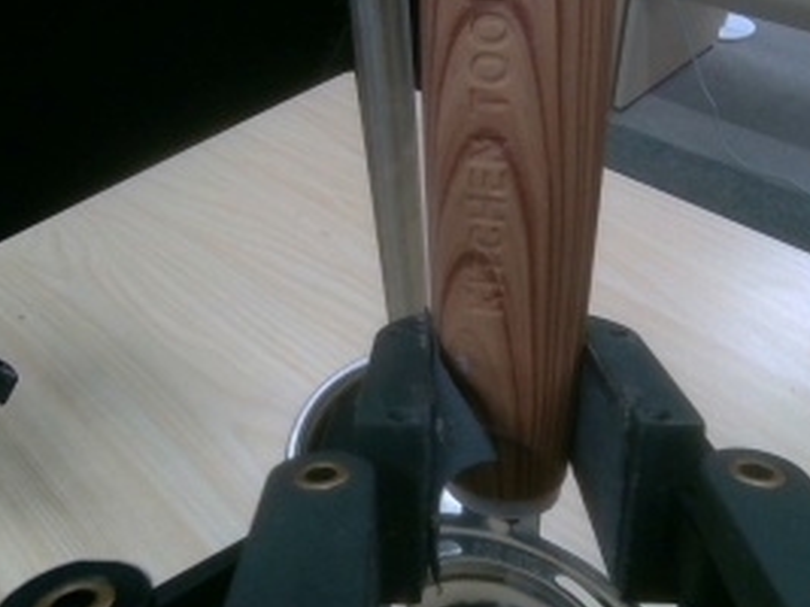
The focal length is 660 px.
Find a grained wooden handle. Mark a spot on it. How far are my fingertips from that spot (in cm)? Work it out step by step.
Where the fingertips would meet: at (493, 362), depth: about 11.2 cm
Grained wooden handle: at (517, 13), depth: about 7.4 cm
Forward = object depth - fingertip depth = 7.4 - 11.2 = -3.8 cm
Right of the fingertips: about 0.0 cm
Down from the fingertips: about -4.1 cm
Straight-line distance = sqrt(forward^2 + right^2 + down^2) = sqrt((-3.8)^2 + 0.0^2 + (-4.1)^2) = 5.6 cm
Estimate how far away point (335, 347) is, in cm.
41.6
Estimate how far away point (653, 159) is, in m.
1.578
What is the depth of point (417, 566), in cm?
7.9
